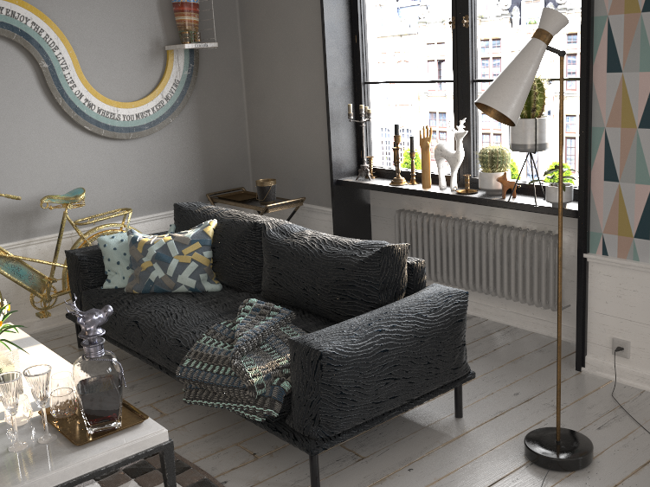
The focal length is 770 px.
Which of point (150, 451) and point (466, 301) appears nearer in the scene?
point (150, 451)

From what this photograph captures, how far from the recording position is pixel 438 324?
122 inches

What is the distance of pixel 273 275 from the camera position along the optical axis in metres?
3.66

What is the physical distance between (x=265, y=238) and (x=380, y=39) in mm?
45047

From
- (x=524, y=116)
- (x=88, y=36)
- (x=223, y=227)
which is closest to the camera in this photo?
(x=524, y=116)

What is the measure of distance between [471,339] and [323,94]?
1.81 meters

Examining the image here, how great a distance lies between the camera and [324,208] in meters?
5.08

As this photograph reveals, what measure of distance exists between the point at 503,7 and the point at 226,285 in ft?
128

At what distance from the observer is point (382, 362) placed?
9.46ft

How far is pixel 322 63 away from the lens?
191 inches

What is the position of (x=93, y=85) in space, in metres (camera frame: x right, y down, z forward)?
(-1.47, -1.01, 4.81)

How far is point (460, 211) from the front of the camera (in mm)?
4593

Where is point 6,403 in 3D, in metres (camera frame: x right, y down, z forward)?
(-0.93, 0.47, 2.23)

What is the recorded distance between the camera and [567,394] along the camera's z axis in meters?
3.57

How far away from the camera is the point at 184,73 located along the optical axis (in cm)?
518

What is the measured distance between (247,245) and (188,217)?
0.59 metres

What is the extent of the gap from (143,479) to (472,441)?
1.34 meters

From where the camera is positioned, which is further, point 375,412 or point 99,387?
point 375,412

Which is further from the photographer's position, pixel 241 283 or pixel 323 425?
pixel 241 283

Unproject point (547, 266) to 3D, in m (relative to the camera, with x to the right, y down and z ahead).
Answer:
(1.19, 0.12, 4.13)

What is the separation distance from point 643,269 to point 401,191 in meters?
1.51

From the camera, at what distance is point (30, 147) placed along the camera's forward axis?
4612 millimetres

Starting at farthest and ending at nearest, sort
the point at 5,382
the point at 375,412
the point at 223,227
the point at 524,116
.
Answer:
the point at 223,227 > the point at 524,116 > the point at 375,412 > the point at 5,382
